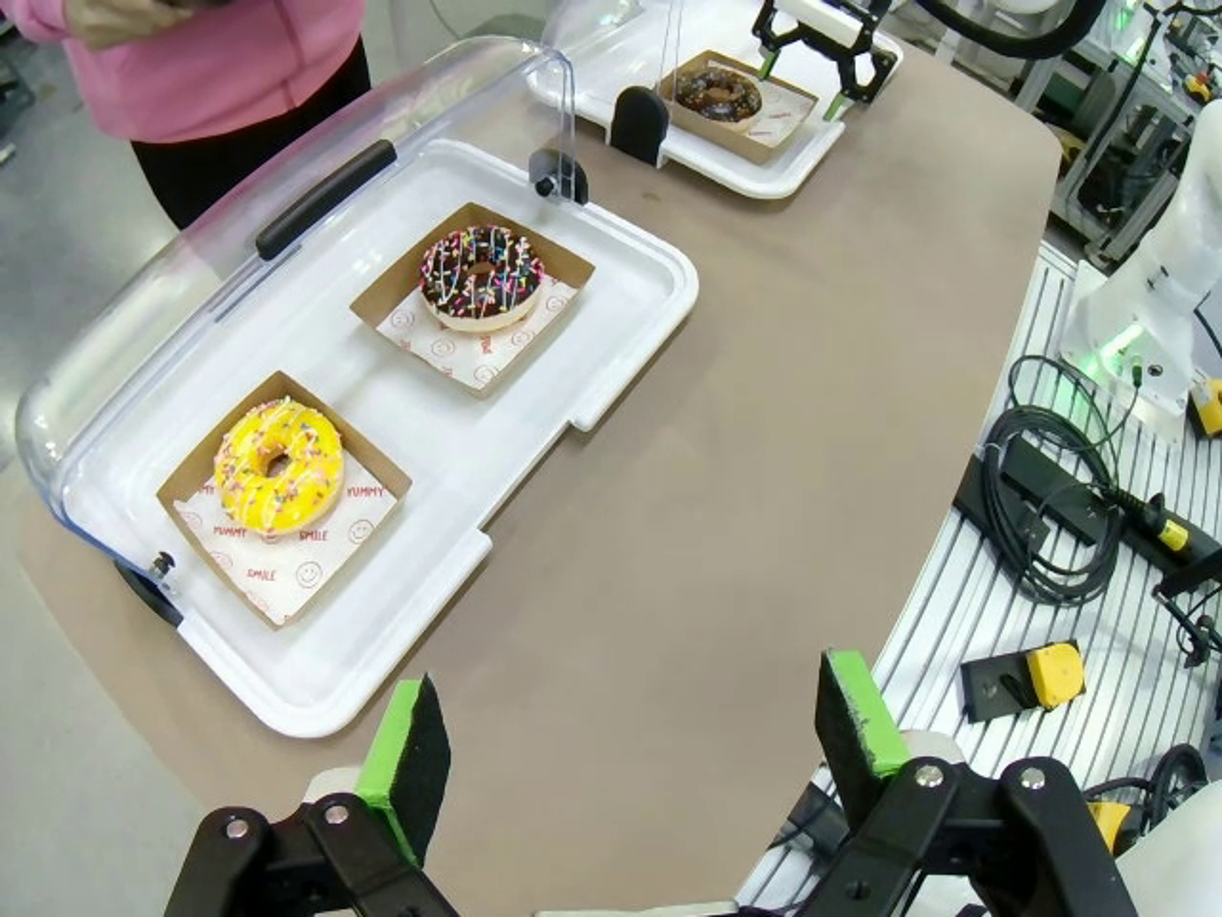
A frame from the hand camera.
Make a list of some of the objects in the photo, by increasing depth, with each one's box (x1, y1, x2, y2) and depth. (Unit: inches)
1. brown cardboard tray: [157, 371, 411, 627]; 16.5 in
2. yellow frosted donut: [214, 397, 344, 535]; 16.9 in
3. white plastic tray: [65, 141, 697, 737]; 18.4 in
4. clear plastic lid: [17, 38, 577, 569]; 18.9 in
5. chocolate sprinkle donut: [420, 225, 544, 319]; 19.4 in
6. brown cardboard tray: [349, 203, 594, 397]; 19.8 in
7. chocolate sprinkle donut: [676, 67, 762, 122]; 25.2 in
8. brown cardboard tray: [657, 50, 817, 164]; 25.3 in
9. white plastic tray: [561, 0, 903, 199]; 26.9 in

